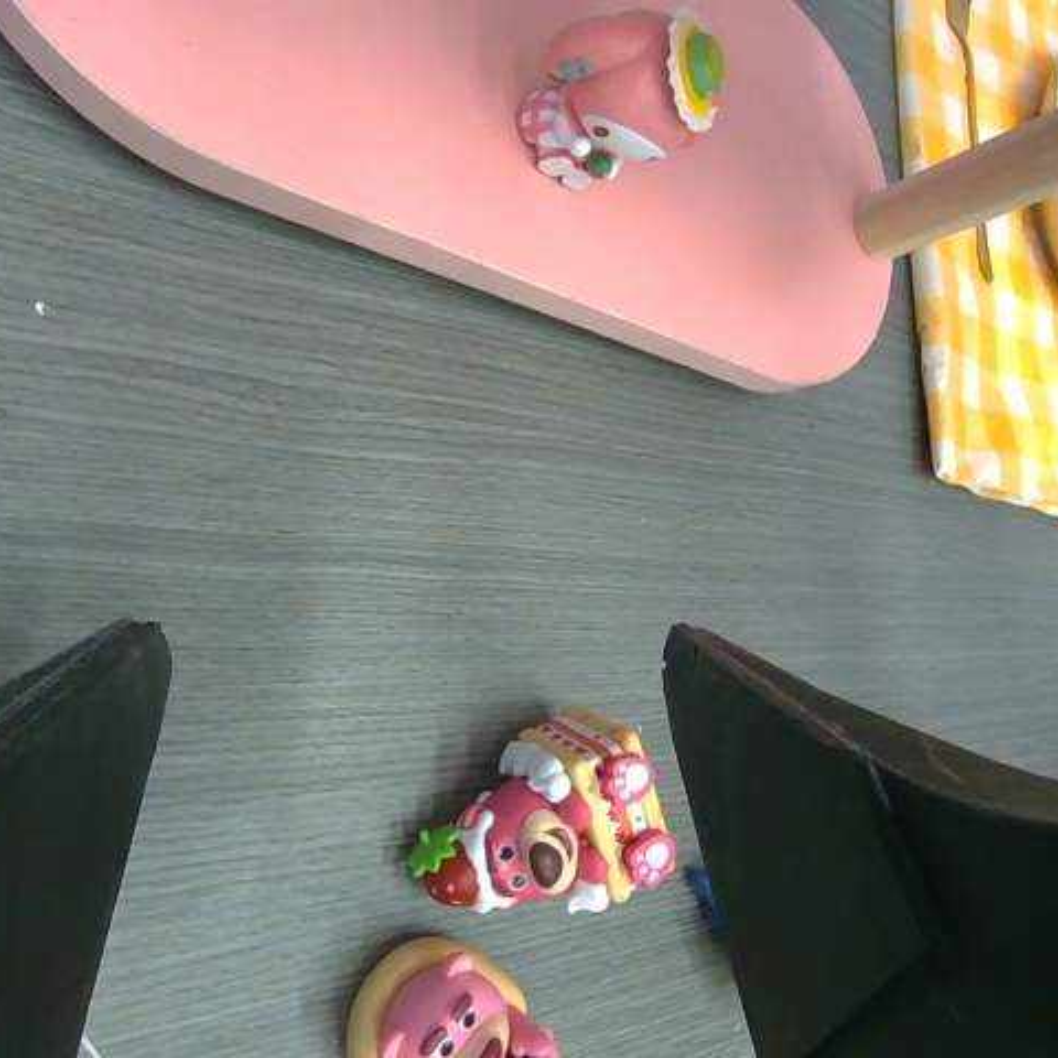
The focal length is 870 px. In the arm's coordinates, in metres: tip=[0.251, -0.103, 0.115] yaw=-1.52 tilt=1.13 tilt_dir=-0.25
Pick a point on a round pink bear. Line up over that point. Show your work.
Round pink bear: pixel (446, 1012)
Going straight down, the gripper lands at: (212, 655)
Gap right in the picture ~ 0.055 m
Gap up in the picture ~ -0.093 m
Picture right, in the arm's axes = (cos(yaw), sin(yaw)) = (cos(-1.52), sin(-1.52)) = (0.051, -0.999)
Picture up, in the arm's axes = (-sin(yaw), cos(yaw)) = (0.999, 0.051)
Move = gap right * picture right + gap up * picture up = 0.055 * (0.051, -0.999) + (-0.093) * (0.999, 0.051) = (-0.090, -0.060) m
Goal = tip + move = (0.251, -0.103) + (-0.090, -0.060) = (0.161, -0.163) m
Length of the move = sqrt((-0.090)**2 + (-0.060)**2) = 0.108 m
Already lined up (within 0.02 m)? 0.108 >= 0.02, so no
